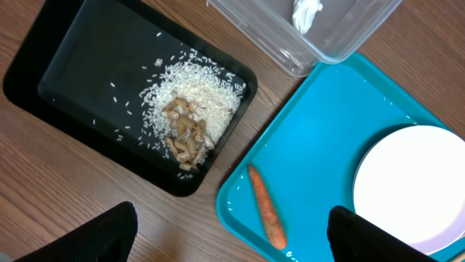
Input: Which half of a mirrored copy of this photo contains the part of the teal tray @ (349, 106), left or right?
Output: left
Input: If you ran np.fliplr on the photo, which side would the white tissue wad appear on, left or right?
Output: left
